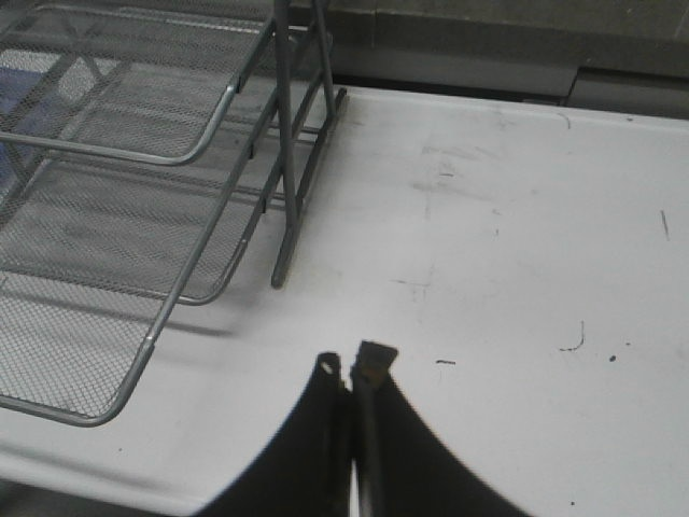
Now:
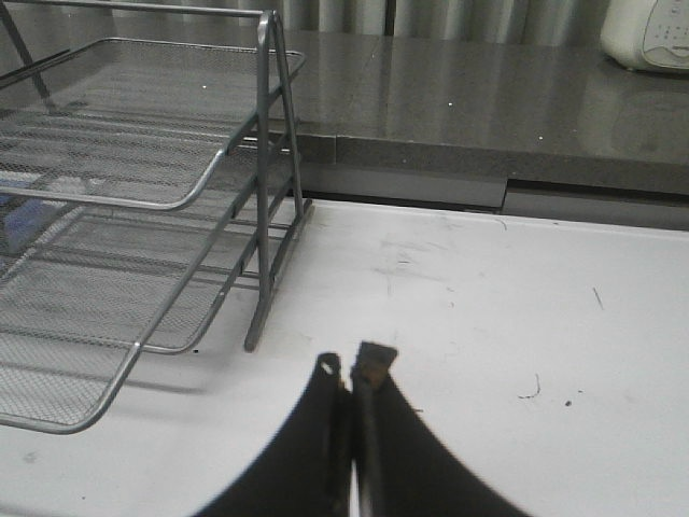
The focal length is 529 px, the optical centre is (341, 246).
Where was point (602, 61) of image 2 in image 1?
out of view
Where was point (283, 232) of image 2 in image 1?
[314, 136]
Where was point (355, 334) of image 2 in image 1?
[387, 271]
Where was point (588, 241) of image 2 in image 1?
[665, 145]
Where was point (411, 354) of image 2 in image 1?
[447, 296]
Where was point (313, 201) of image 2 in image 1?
[348, 90]
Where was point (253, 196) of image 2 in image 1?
[274, 117]
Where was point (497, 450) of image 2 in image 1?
[530, 412]
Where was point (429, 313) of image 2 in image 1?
[470, 243]
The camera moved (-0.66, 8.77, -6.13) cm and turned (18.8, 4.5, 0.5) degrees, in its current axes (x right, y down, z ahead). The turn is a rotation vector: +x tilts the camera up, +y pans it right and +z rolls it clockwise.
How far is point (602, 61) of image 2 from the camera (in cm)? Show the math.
Match in image 1: out of view, so can't triangulate
Estimated depth ≈ 102.4 cm
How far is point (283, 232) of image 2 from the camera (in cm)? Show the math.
Match in image 1: (314, 136)
Lens distortion: small
Corrected for the turn = (314, 136) rotated by (-18.8, -4.5, -0.5) degrees = (272, 312)
Shift in y = 312 - 232 = 80 px
Pixels from centre = 312 - 246 = 66 px
Depth = (focal length * move down - pixels from centre * move ahead) / shift = (529 * 8.77 - 66 * (-6.13)) / 80 = (4639.33 - (-404.58)) / 80 = 5043.91 / 80 = 63.0 cm
